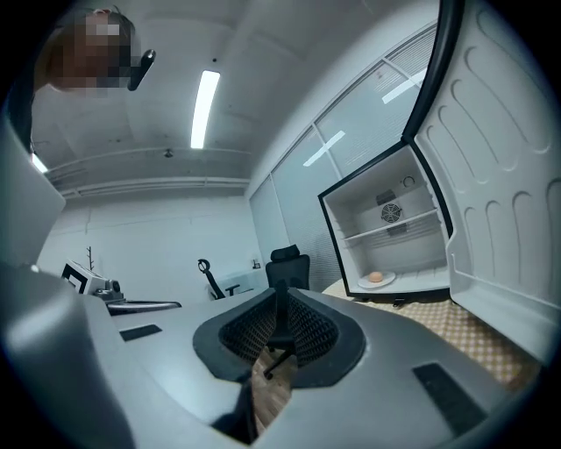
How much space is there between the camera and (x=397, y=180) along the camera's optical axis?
43.9 cm

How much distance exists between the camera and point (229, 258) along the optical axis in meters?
2.59

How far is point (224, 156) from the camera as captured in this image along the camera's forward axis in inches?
109.26

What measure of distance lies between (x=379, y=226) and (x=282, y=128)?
2.10 m

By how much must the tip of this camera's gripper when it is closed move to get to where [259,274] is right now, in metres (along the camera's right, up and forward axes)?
(-0.402, -0.876, 2.228)

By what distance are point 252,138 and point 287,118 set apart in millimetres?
1275

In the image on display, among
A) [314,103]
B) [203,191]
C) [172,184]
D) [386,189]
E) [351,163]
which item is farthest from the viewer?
[203,191]

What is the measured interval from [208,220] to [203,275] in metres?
1.13

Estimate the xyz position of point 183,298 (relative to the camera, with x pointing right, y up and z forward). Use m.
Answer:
(-1.793, -1.363, 1.926)

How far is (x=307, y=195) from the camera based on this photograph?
1.65m

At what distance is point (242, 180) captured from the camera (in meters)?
2.92

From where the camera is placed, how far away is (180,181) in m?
2.15

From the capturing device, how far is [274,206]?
2273mm

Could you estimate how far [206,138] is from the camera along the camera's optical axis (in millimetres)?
2351

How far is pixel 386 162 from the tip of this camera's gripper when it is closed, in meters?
0.48

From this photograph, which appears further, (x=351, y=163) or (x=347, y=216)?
(x=351, y=163)

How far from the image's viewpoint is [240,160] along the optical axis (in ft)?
9.85

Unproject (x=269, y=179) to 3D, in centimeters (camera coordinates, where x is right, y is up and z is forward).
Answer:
(-21.3, 82.0, 233.4)

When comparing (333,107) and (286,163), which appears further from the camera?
(286,163)

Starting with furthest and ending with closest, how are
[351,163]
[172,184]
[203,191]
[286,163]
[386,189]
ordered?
[203,191]
[172,184]
[286,163]
[351,163]
[386,189]

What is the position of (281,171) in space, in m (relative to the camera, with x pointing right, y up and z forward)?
(0.009, 0.843, 2.022)

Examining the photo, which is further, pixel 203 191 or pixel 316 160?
pixel 203 191

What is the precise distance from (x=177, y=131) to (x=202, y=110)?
4.559 ft

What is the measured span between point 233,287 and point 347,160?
2.23 m

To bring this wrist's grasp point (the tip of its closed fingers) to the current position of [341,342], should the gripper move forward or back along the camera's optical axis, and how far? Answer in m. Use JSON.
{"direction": "back", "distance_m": 0.066}

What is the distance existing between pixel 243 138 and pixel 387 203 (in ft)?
10.35

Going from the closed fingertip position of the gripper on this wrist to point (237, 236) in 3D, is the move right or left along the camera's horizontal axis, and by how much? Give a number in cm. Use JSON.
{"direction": "left", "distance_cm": 94.2}
